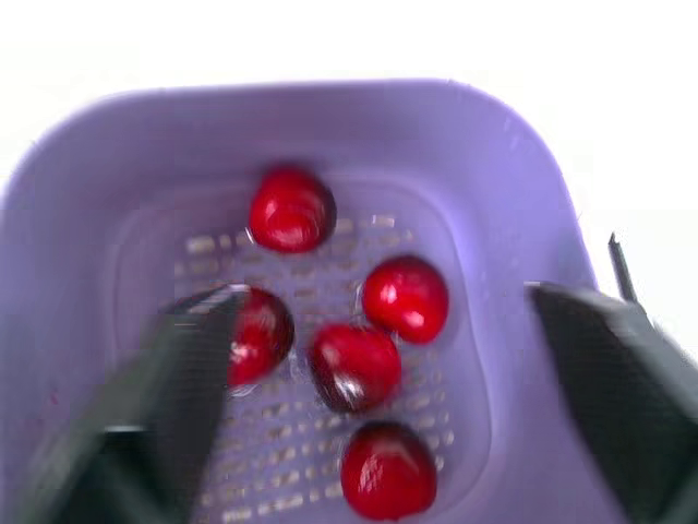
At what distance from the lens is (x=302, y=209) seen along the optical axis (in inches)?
5.52

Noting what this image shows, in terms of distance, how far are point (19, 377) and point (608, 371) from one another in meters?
0.123

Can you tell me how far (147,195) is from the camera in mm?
140

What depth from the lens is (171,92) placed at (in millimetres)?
96

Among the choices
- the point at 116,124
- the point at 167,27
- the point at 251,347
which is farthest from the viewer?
the point at 167,27

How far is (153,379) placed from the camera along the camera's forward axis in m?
0.061

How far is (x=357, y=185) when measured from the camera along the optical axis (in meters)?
0.160

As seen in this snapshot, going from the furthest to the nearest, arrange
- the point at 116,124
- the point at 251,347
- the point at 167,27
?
the point at 167,27 → the point at 251,347 → the point at 116,124

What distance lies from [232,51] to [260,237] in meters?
0.091

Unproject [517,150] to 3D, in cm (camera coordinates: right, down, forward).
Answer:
(4.9, -3.3, 12.3)

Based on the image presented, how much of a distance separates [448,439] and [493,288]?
0.058m

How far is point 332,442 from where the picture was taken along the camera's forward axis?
153 mm

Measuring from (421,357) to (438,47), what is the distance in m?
0.144

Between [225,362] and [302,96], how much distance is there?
67mm

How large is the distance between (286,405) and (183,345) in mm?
92

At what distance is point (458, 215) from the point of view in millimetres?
161

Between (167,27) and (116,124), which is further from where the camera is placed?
(167,27)

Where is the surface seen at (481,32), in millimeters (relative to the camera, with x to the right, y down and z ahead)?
(65, -114, 208)

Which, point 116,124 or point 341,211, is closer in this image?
point 116,124

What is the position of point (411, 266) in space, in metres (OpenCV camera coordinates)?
(0.022, 0.001, 0.152)

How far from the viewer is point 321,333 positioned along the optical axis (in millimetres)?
149

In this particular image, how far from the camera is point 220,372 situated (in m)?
0.085
